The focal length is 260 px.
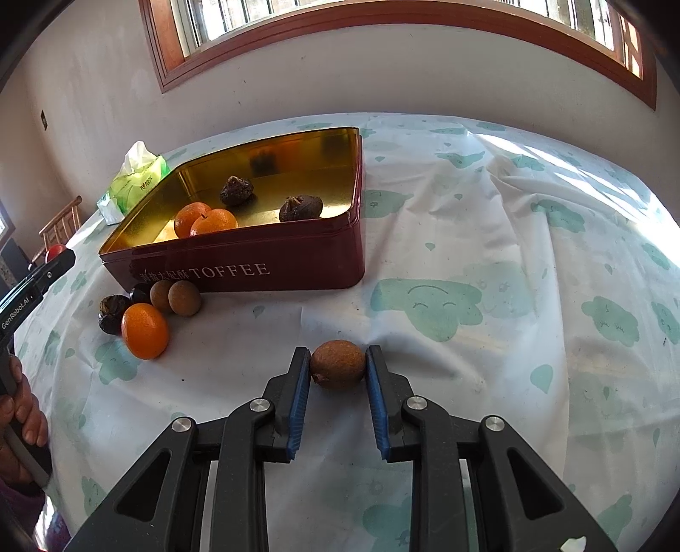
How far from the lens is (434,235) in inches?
7.11

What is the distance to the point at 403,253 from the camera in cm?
17.2

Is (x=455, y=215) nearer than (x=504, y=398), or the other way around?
(x=504, y=398)

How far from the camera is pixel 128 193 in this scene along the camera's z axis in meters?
0.304

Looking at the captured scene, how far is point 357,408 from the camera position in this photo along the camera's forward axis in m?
0.113

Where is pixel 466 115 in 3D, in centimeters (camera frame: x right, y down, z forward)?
(30.1, -40.9, 45.8)

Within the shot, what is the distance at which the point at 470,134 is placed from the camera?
1.003ft

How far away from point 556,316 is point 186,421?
167 millimetres

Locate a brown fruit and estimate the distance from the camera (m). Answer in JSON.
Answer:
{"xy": [338, 364], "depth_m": 0.108}

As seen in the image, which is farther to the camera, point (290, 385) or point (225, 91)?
point (225, 91)

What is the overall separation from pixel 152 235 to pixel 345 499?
0.305 m

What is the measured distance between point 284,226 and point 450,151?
10.88 inches

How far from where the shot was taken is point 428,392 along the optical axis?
4.41 inches

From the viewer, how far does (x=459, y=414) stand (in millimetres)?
102

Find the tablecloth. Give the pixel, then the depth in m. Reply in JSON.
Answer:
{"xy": [489, 263], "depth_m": 0.154}

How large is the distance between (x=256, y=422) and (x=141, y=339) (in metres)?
0.116

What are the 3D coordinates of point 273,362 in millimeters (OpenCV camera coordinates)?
(-35, 40, 134)

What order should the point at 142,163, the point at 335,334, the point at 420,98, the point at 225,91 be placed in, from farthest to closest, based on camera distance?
the point at 225,91, the point at 420,98, the point at 142,163, the point at 335,334

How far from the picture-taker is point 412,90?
1.507ft
